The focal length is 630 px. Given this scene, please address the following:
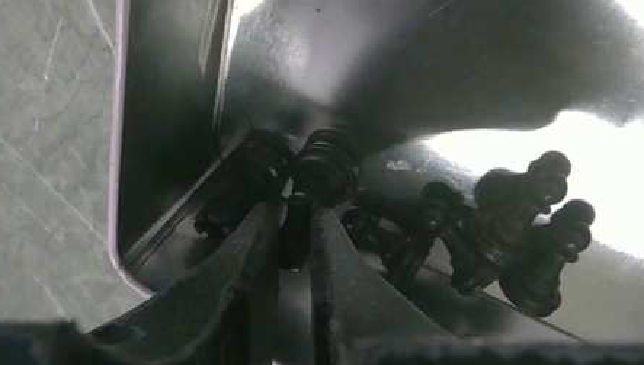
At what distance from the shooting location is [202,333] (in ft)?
0.247

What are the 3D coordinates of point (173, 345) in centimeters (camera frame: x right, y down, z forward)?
(-1.7, 1.8, 7.1)

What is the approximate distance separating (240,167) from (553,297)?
3.31 inches

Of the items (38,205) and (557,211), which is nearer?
(557,211)

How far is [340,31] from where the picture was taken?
0.470ft

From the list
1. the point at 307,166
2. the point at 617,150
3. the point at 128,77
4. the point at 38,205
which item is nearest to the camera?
the point at 128,77

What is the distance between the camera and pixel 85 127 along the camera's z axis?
0.663 feet

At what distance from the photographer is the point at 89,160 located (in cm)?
21.2

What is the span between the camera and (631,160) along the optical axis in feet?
0.445

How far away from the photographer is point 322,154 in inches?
6.17

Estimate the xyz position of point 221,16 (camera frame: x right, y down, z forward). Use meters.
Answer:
(-0.024, -0.040, 0.148)

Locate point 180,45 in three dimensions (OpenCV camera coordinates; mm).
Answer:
(-30, -29, 132)

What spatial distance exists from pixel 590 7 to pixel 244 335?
0.090 m

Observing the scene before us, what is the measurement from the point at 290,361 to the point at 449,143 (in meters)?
0.063

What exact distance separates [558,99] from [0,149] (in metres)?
0.193

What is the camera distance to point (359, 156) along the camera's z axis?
0.534 ft

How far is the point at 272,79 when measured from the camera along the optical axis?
0.521ft

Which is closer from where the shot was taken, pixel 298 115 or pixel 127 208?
pixel 127 208

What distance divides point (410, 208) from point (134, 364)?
0.130m

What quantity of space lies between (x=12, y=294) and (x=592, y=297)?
24.9 cm

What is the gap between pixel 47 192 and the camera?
0.763 feet

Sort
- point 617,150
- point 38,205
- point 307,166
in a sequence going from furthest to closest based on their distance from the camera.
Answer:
point 38,205, point 307,166, point 617,150

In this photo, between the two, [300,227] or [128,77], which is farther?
[300,227]
